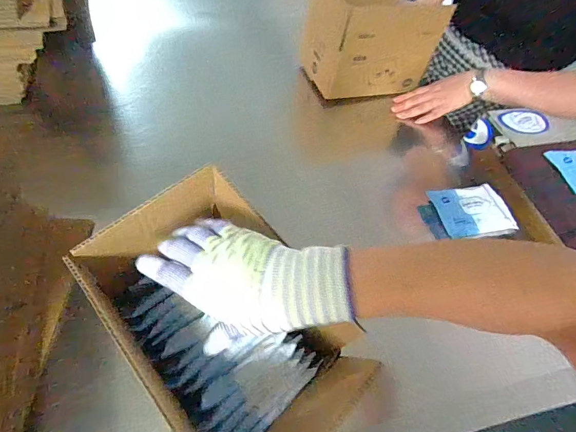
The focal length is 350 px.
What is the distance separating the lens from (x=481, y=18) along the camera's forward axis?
0.924 meters

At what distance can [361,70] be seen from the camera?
0.748 metres

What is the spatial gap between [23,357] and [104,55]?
4.485 ft

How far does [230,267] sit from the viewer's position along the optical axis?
0.275 meters

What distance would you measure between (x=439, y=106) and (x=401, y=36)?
0.174 m

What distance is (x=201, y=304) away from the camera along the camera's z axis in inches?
11.33

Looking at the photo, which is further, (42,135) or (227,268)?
(42,135)

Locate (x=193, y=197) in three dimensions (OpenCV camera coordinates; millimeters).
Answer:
(-104, -20, 379)

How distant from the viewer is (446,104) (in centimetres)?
77.5

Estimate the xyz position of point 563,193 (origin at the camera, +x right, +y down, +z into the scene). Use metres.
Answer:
(0.477, -0.040, 0.625)

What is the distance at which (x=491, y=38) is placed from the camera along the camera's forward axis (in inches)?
36.87

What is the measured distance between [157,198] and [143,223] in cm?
2.9

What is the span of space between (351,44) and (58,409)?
0.745m

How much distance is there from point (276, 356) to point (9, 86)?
704mm

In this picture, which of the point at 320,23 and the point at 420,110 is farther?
the point at 420,110

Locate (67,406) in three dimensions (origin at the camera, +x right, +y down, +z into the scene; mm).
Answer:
(-280, 241, 440)

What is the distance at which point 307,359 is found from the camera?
1.225 feet

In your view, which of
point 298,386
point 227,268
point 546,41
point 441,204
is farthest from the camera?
point 546,41

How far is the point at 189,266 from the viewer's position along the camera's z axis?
290 mm

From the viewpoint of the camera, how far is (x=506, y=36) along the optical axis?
908mm

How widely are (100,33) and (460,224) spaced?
148.9 cm

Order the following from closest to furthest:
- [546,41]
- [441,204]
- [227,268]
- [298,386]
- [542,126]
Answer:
[227,268], [298,386], [441,204], [542,126], [546,41]
